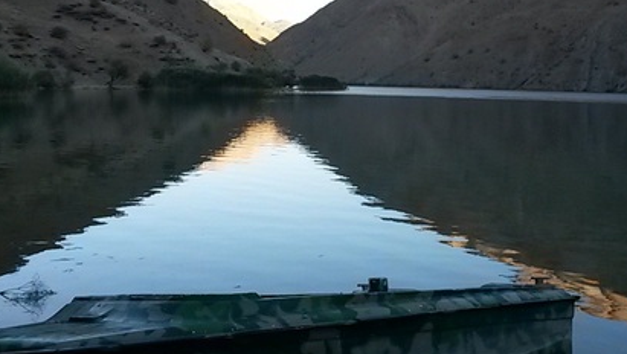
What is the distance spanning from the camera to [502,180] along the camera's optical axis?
27.7 meters

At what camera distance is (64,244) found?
1713 cm

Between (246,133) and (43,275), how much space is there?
30.5 meters

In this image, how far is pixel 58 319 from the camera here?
323 inches

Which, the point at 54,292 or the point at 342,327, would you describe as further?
the point at 54,292

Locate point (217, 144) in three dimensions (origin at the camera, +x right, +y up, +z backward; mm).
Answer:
(-4107, 1429, -38639)

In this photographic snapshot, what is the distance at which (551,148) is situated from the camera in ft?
127

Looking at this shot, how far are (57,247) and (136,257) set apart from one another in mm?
1681

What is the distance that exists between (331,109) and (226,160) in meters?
42.6

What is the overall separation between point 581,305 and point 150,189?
14340 millimetres

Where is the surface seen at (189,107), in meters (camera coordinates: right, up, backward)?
(-9.17, 5.21, -67.00)

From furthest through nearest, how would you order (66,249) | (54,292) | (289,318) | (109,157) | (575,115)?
(575,115) → (109,157) → (66,249) → (54,292) → (289,318)

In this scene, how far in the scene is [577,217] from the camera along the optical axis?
21253mm

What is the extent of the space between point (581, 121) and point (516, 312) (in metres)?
53.0

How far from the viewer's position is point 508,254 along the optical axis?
1699cm

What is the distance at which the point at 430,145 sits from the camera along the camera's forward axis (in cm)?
3985

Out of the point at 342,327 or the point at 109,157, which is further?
the point at 109,157

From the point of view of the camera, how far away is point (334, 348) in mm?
7667

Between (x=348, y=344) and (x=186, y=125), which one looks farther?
(x=186, y=125)

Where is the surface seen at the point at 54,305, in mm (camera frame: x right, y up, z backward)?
(-3566, -1772, -12724)

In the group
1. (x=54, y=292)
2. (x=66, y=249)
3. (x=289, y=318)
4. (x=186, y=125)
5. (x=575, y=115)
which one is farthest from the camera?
(x=575, y=115)

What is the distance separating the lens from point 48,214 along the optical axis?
2034 centimetres

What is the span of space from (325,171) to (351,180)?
2240mm
